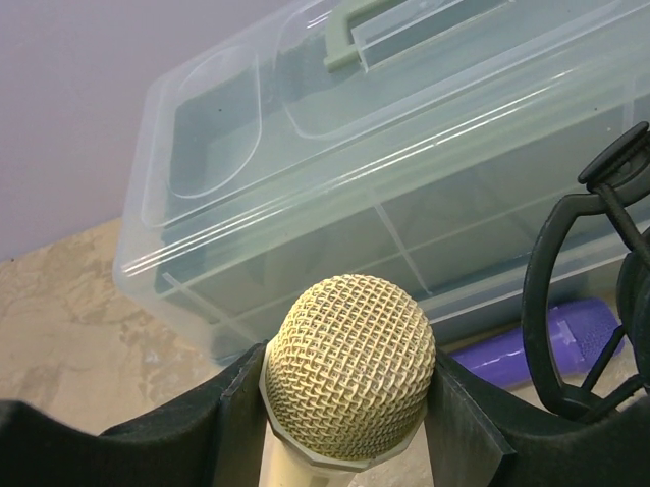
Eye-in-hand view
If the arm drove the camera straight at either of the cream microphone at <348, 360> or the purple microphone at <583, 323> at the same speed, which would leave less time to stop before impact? The cream microphone
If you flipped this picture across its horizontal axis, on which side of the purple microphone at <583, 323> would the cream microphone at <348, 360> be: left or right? Left
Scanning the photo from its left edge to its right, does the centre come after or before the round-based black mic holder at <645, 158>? Before
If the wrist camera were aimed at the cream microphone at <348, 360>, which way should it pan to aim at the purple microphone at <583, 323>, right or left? Right
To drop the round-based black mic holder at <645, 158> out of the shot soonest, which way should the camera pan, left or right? Left
